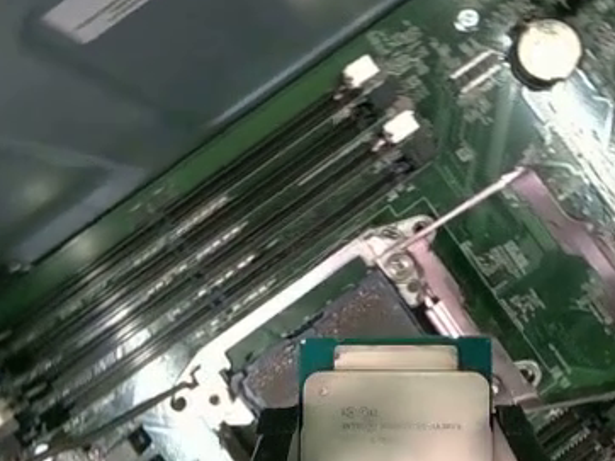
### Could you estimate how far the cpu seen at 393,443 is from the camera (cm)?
15.5 cm or so.

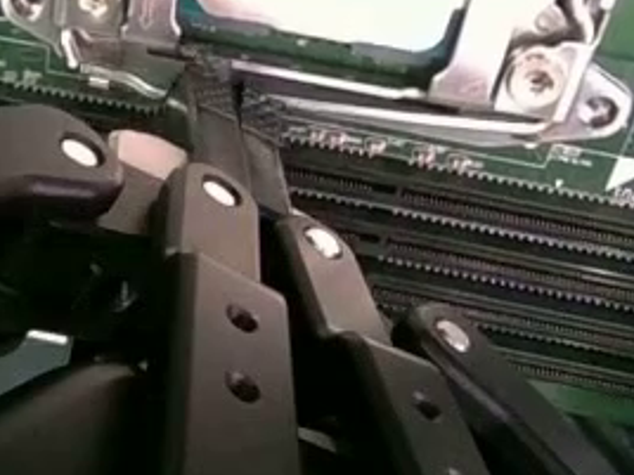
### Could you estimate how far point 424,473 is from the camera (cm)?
8.7 cm or so.

